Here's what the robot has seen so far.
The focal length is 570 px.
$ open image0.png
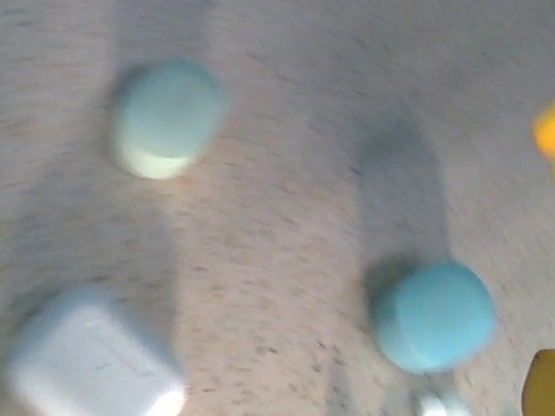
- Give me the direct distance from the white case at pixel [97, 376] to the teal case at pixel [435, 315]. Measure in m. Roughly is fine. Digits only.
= 0.15
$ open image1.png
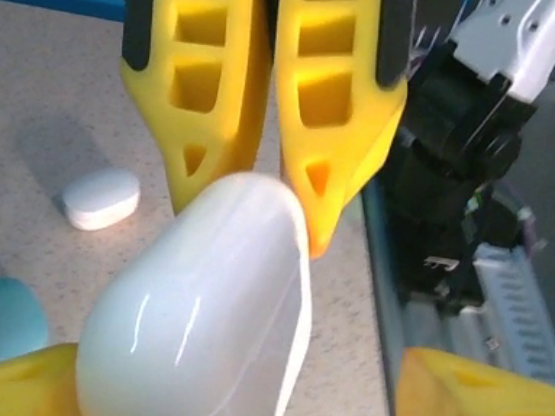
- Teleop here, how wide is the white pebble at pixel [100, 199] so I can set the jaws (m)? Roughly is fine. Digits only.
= 0.04
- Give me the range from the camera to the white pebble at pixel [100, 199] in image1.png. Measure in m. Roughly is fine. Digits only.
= 0.42
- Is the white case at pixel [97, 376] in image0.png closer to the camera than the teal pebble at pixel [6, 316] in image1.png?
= Yep
